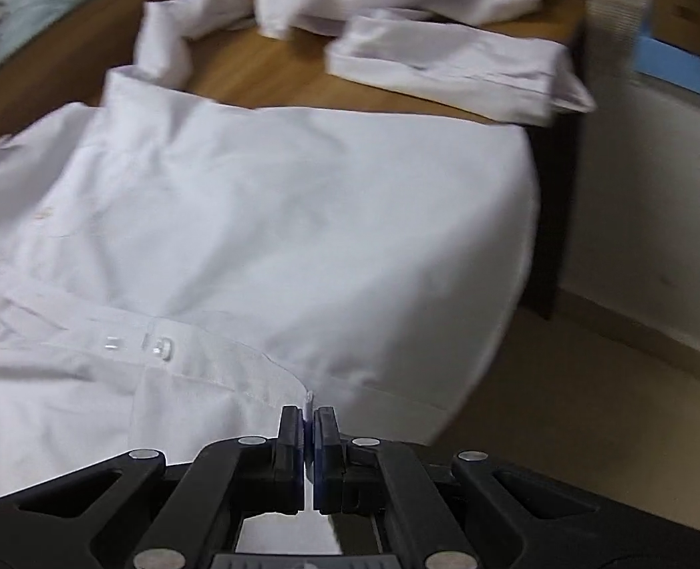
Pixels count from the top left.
Is the floor at pixel (654, 419) or is the white button-up shirt at pixel (254, 225) the farther one from the camera? Reply in plain English. Answer: The floor is deeper.
Point (444, 247) further away than point (389, 103)? Answer: No.
Estimate the distance from the camera to point (677, 424). (Unit: inches) Roughly is fine. Reply in plain English. Answer: Maybe 37 inches.
what is distance of point (272, 291) to the camera
(Unit: inches) Roughly is fine. Reply in plain English. Answer: Its depth is about 14 inches.
Work out how far point (431, 268) is from the camera's viewpoint. (Unit: inches) Roughly is fine. Reply in plain English. Answer: The depth is 14 inches.
Does point (511, 29) fall at a range of less than 40 inches from the camera? Answer: Yes.
Looking at this photo, what's the depth of point (147, 73)? (Unit: inches) Roughly is fine. Reply in plain English. Answer: Estimated at 24 inches.
Next, the distance between the floor at pixel (654, 419) and the white button-up shirt at pixel (254, 225). (Unit: inches) Roughly is fine. Reply in plain English. Answer: ~41 inches
